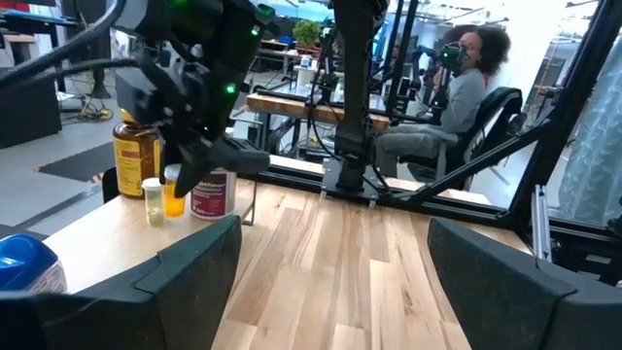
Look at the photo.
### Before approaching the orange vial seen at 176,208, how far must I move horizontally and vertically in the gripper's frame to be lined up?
Move the gripper 20.1 centimeters left and 13.4 centimeters down.

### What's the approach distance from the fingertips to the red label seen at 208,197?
Approximately 30.4 centimeters.

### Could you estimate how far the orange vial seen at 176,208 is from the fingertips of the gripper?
Looks like 38.3 centimeters.

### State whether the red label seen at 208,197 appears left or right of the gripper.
Confirmed: left.

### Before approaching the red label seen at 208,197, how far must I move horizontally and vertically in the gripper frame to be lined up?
The sideways and vertical offset from the gripper's axis to the red label seen at 208,197 is 15.7 centimeters left and 12.0 centimeters down.

